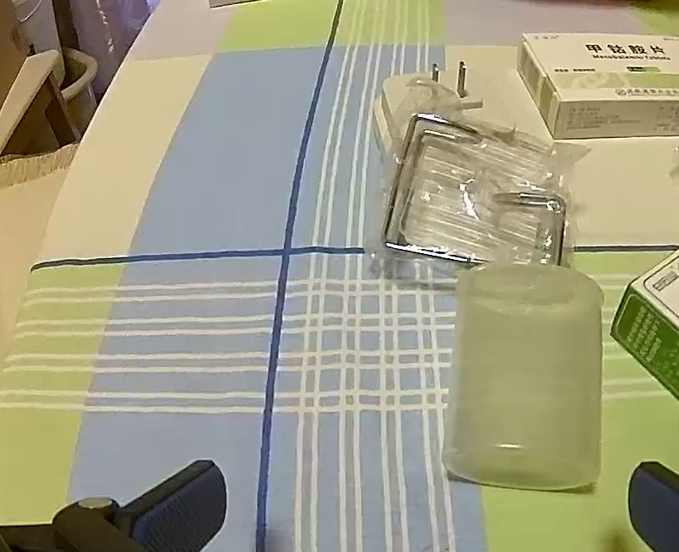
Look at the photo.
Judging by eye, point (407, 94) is 11.1 inches from the camera.
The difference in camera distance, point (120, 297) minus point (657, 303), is 2.4 inches.
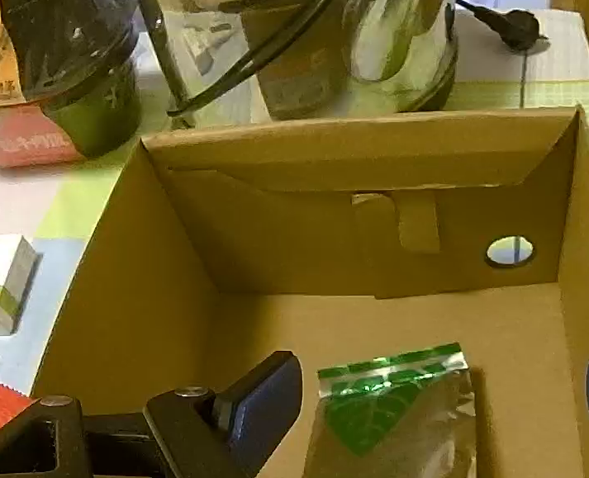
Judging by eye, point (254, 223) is 12.8 inches from the camera.
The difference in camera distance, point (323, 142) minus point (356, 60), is -3.2 inches.
